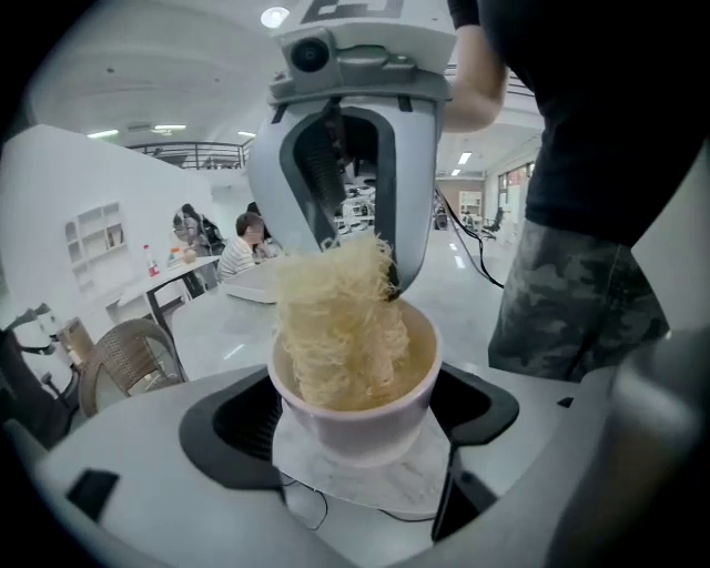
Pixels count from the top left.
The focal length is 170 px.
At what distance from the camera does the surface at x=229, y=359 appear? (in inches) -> 6.8 inches
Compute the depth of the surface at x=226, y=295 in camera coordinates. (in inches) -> 14.1 inches
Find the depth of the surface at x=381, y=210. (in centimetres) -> 7.1 centimetres
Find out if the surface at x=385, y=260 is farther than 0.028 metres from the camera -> Yes
